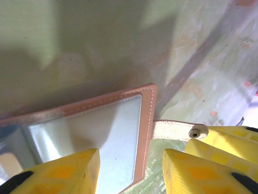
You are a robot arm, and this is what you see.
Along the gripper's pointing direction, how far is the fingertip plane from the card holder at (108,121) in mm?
Looking down the gripper's axis, the fingertips are behind the card holder at (108,121) by 6 mm.
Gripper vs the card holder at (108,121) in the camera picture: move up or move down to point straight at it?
In the camera picture, the jaws need to travel toward the card holder at (108,121) by going up.
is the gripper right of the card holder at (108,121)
Yes
